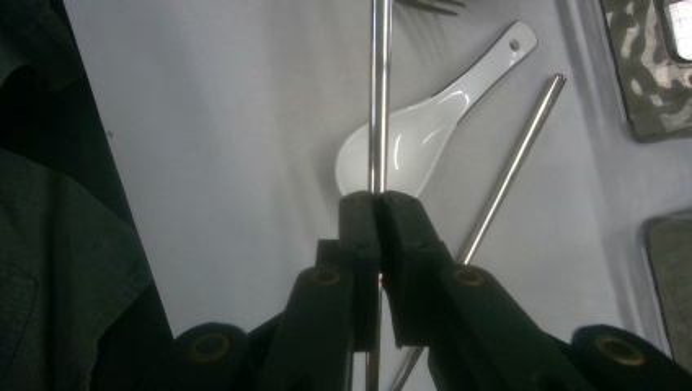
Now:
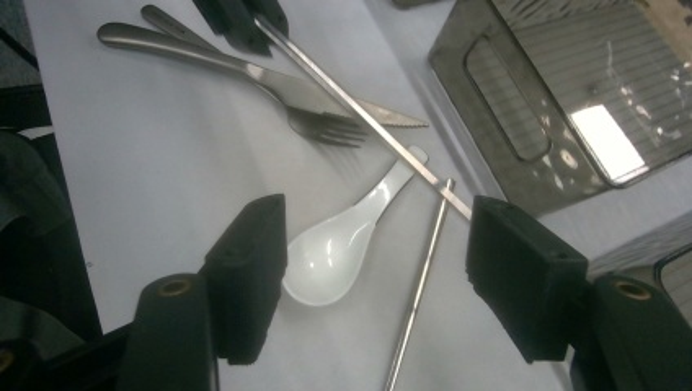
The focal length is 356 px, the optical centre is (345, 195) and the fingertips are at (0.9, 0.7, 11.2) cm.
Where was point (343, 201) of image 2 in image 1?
[419, 89]
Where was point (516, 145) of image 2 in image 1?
[677, 33]
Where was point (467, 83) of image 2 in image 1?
out of view
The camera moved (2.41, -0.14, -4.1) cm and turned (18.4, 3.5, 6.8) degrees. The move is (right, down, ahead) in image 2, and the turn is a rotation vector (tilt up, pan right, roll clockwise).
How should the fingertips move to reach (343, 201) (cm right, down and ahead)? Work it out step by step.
In image 1: (419, 89)
Lens distortion: small
Without the rotation = (419, 89) rotated by (-18.4, -3.5, -6.8) degrees = (388, 200)
Shift in x = 388 − 343 = 45 px
Pixels from centre = 388 − 345 = 43 px
Depth = (focal length × move right − pixels from centre × move ahead) ÷ shift = (356 × 2.41 − 43 × (-4.1)) ÷ 45 = (857.96 − (-176.3)) ÷ 45 = 1034.26 ÷ 45 = 23.0 cm
Right of the camera = (x − centre x) × depth ÷ focal length = (343 − 345) × 23.0 ÷ 356 = -0.1 cm
Down from the camera = (y − centre y) × depth ÷ focal length = (201 − 195) × 23.0 ÷ 356 = 0.4 cm
Offset = (right, down, depth) − fingertips = (-0.1, 0.4, 23.0) − (0.9, 0.7, 11.2) = (-1.0, -0.3, 11.8) cm
If I closed now, would that point be between the fingertips? no
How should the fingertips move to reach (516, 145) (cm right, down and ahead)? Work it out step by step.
In image 1: (677, 33)
Lens distortion: small
Without the rotation = (677, 33) rotated by (-18.4, -3.5, -6.8) degrees = (598, 131)
Shift in x = 598 − 516 = 82 px
Pixels from centre = 598 − 345 = 253 px
Depth = (focal length × move right − pixels from centre × move ahead) ÷ shift = (356 × 2.41 − 253 × (-4.1)) ÷ 82 = (857.96 − (-1037.3)) ÷ 82 = 1895.26 ÷ 82 = 23.1 cm
Right of the camera = (x − centre x) × depth ÷ focal length = (516 − 345) × 23.1 ÷ 356 = 11.1 cm
Down from the camera = (y − centre y) × depth ÷ focal length = (145 − 195) × 23.1 ÷ 356 = -3.2 cm
Offset = (right, down, depth) − fingertips = (11.1, -3.2, 23.1) − (0.9, 0.7, 11.2) = (10.2, -3.9, 11.9) cm
If I closed now, would that point be between the fingertips? no
